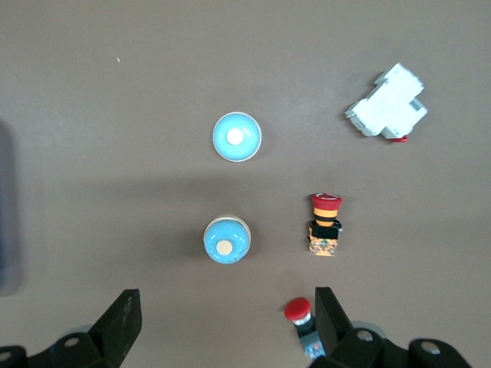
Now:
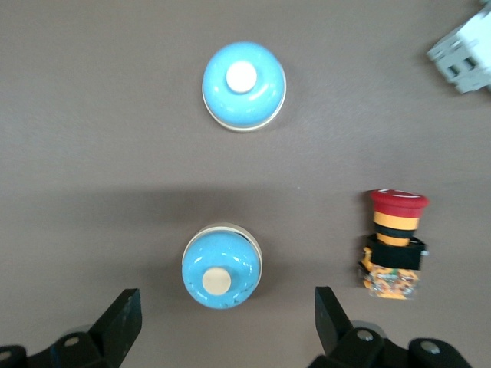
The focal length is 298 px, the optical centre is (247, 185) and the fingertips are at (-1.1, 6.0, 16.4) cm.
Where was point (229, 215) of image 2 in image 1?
[230, 210]
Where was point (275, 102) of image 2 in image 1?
[254, 147]
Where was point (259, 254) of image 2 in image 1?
[248, 232]
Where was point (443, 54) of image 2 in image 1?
[351, 116]
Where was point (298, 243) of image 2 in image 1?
[271, 225]
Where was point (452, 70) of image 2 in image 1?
[357, 124]
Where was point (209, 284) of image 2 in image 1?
[220, 249]
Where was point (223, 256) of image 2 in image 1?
[228, 234]
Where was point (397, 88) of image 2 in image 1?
[328, 133]
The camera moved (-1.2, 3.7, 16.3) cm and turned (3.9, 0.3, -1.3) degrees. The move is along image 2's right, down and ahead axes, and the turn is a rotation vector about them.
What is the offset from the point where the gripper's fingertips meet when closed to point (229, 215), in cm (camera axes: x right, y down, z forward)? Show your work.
Same point in image 1: (230, 210)
Lens distortion: small, but the parallax is too slight for a reliable depth
Depth ~ 24.2 cm
Right of the camera = (x - centre x) * depth / focal length = (229 - 247) * 24.2 / 298 = -1.5 cm
Down from the camera = (y - centre y) * depth / focal length = (215 - 185) * 24.2 / 298 = 2.4 cm
Offset = (right, down, depth) - fingertips = (-1.5, 2.4, 24.2) - (-1.1, 6.0, 16.4) = (-0.4, -3.6, 7.8) cm
Is that point where the fingertips would close? no
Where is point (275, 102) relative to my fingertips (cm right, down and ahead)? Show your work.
Same point in image 1: (254, 147)
Lens distortion: small
With the camera's turn undone = (254, 147) rotated by (-3.9, -0.3, 1.3) degrees = (253, 168)
Disparity in y = 168 - 102 = 66 px
Pixels from centre = 168 - 185 = -17 px
Depth = (focal length * move down - pixels from centre * move ahead) / disparity = (298 * 3.7 - (-17) * 16.3) / 66 = (1102.6 - (-277.1)) / 66 = 1379.7 / 66 = 20.9 cm
Right of the camera = (x - centre x) * depth / focal length = (275 - 247) * 20.9 / 298 = 2.0 cm
Down from the camera = (y - centre y) * depth / focal length = (102 - 185) * 20.9 / 298 = -5.8 cm
Offset = (right, down, depth) - fingertips = (2.0, -5.8, 20.9) - (-1.1, 6.0, 16.4) = (3.1, -11.8, 4.5) cm
Is that point where the fingertips would close? no
